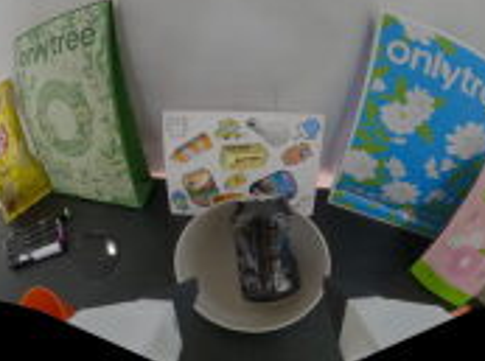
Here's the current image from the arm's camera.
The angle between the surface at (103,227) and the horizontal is 0 deg.
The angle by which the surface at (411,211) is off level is 86 deg.
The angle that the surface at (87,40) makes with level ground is 83 deg.
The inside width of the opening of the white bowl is 139 mm.
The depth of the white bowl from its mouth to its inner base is 63 mm.
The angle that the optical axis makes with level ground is 45 deg.
